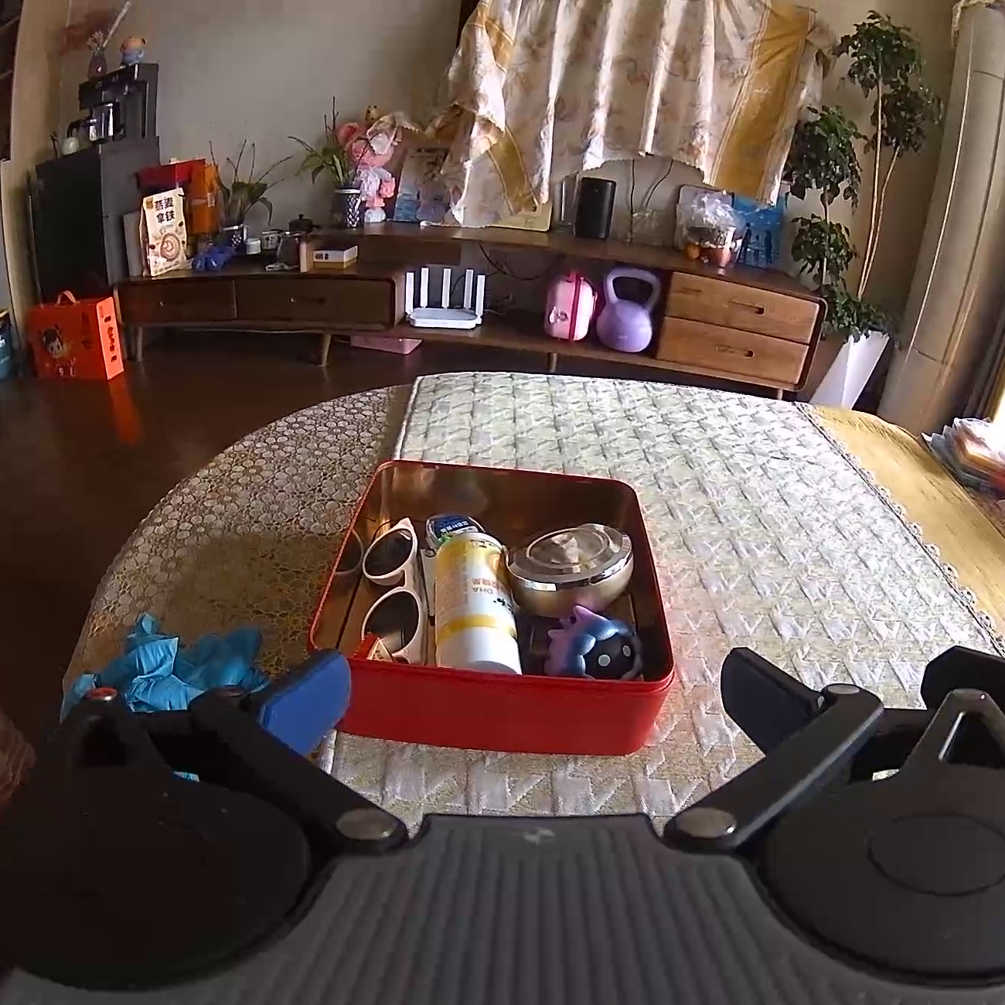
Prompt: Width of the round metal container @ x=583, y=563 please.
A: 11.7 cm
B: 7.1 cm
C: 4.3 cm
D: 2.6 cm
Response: B

